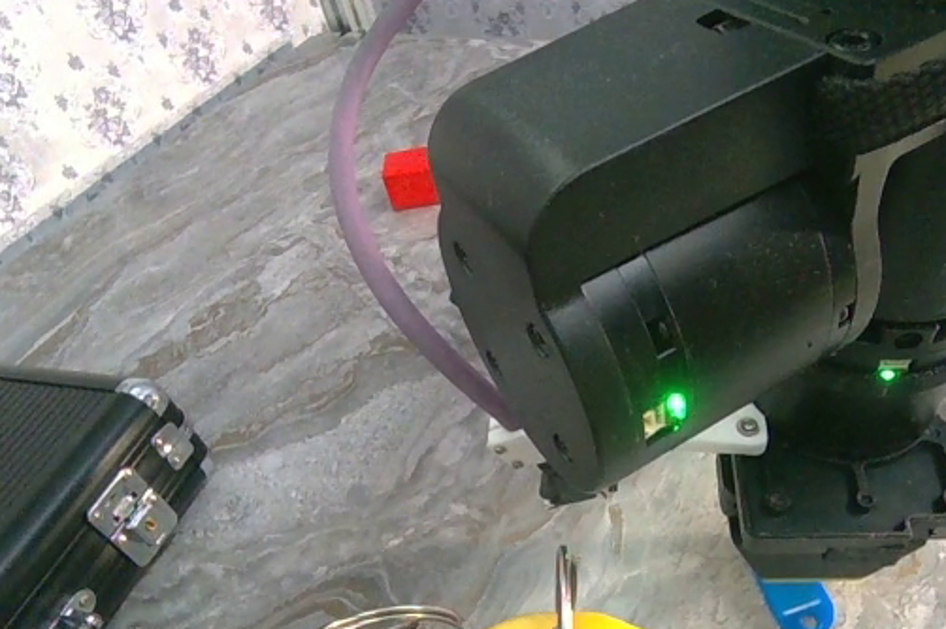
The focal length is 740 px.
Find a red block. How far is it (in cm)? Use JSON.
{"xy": [411, 189], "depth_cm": 49.9}
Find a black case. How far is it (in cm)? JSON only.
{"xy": [72, 473], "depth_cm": 29.0}
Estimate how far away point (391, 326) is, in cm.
42.6
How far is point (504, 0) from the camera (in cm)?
76.5
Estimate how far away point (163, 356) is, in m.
0.440
